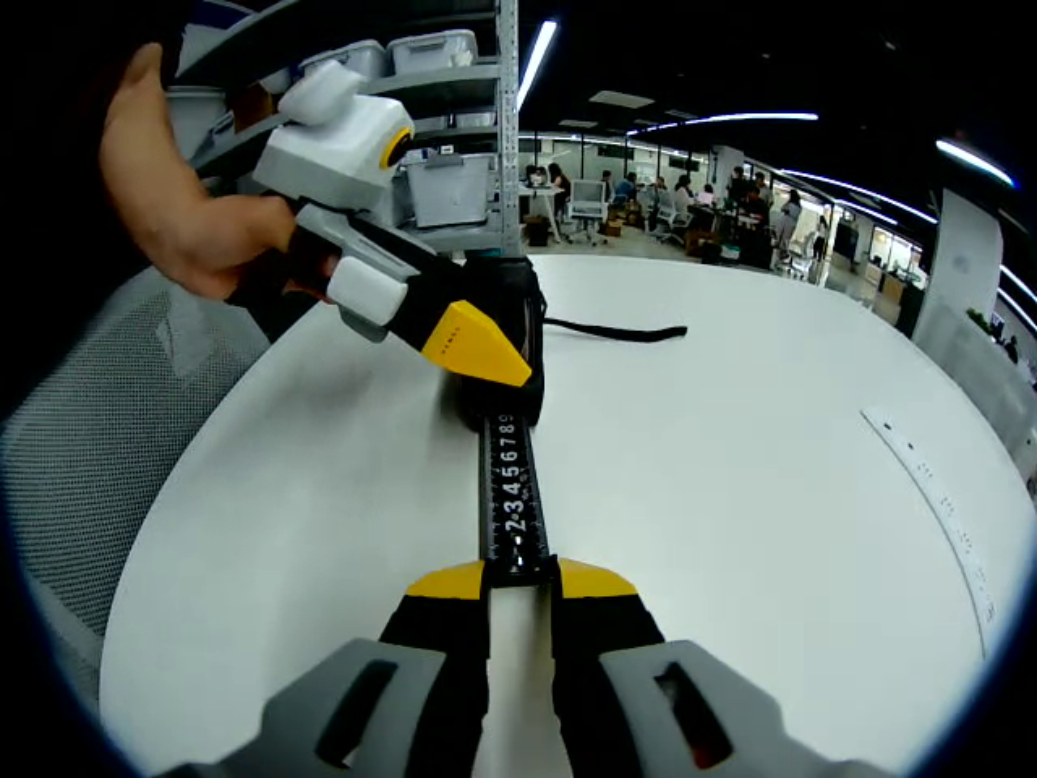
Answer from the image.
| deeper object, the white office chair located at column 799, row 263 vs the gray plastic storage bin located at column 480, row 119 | the white office chair |
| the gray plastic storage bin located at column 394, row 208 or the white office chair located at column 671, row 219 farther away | the white office chair |
